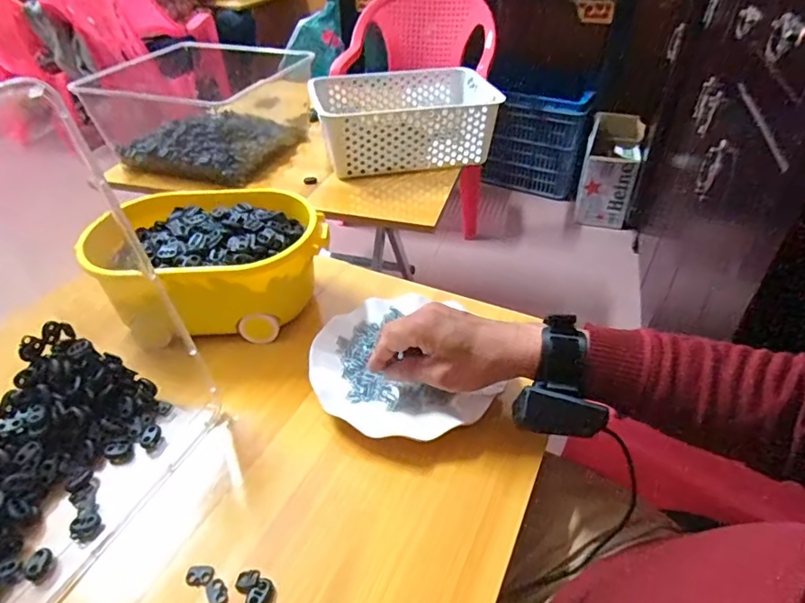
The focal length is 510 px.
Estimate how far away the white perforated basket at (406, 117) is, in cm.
89.9
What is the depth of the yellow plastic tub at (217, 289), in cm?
56.2
